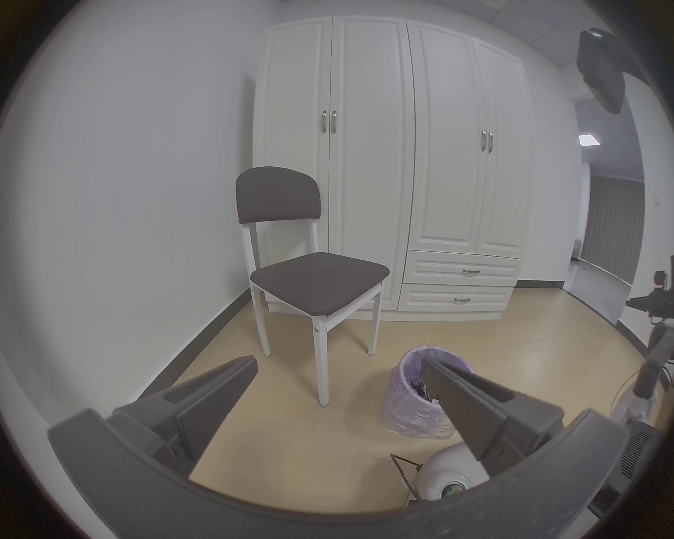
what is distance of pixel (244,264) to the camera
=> 118.8cm
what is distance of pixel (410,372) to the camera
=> 50.5cm
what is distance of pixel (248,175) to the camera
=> 53.5cm
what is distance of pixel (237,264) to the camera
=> 110.9cm
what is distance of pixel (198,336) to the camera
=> 73.2cm
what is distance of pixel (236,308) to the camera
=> 108.0cm
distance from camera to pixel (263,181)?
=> 58.1cm
